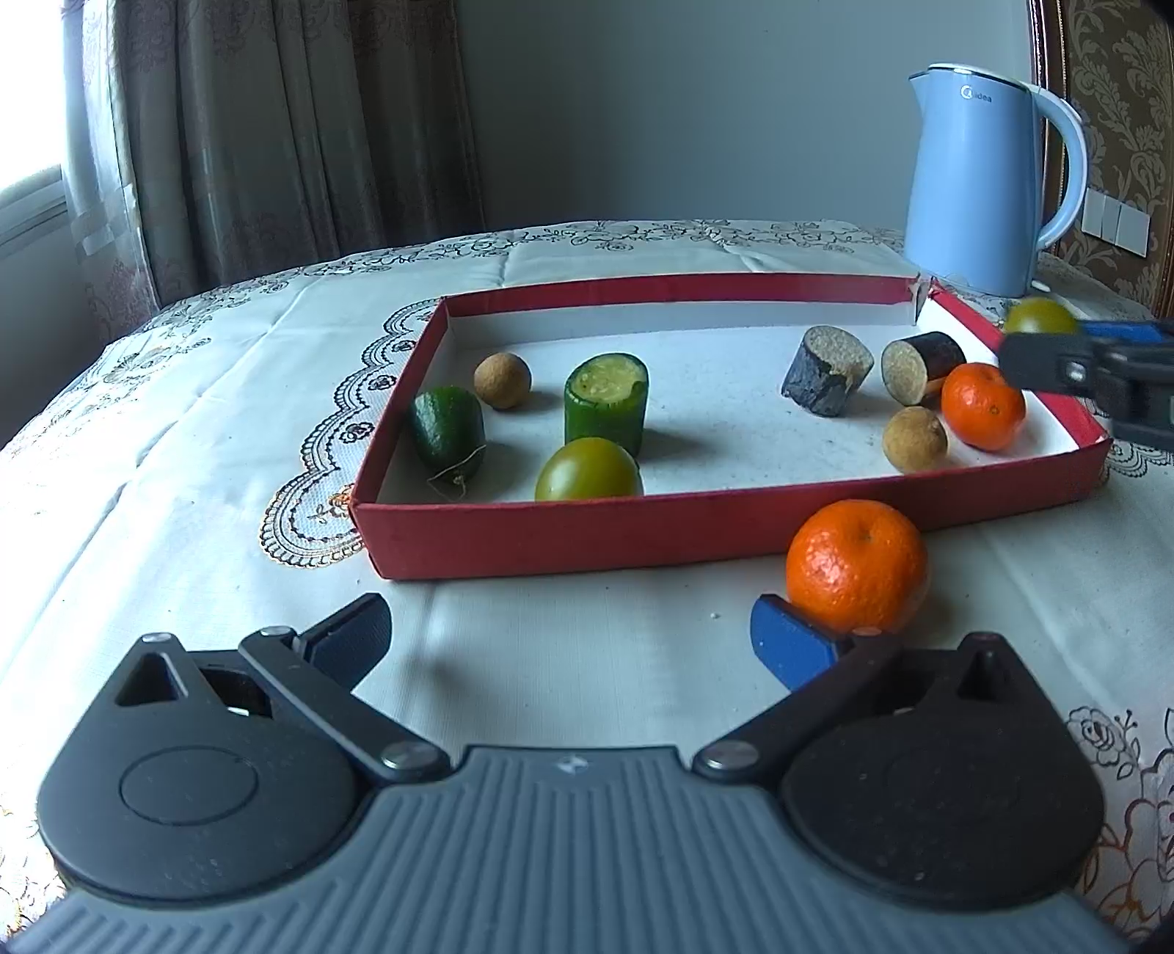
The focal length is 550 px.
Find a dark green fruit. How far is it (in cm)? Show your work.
Position in the image: (446, 415)
Opposite edges: (413, 442), (484, 434)
Apparent size = sqrt((484 - 413)**2 + (442 - 434)**2) = 71 px
Physical size ~ 2.8 cm
Depth = focal length * physical size / apparent size = 550 * 2.8 / 71 = 21.7 cm
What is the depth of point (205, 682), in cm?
7.1
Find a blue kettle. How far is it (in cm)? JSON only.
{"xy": [976, 200], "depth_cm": 36.9}
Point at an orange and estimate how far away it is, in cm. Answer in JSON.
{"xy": [858, 561], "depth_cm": 12.9}
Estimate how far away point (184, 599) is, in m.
0.170
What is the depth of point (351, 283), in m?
0.472
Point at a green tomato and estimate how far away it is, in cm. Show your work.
Position in the image: (588, 468)
Opposite edges: (541, 470), (636, 464)
Apparent size = sqrt((636 - 541)**2 + (470 - 464)**2) = 95 px
Physical size ~ 3.0 cm
Depth = focal length * physical size / apparent size = 550 * 3.0 / 95 = 17.4 cm
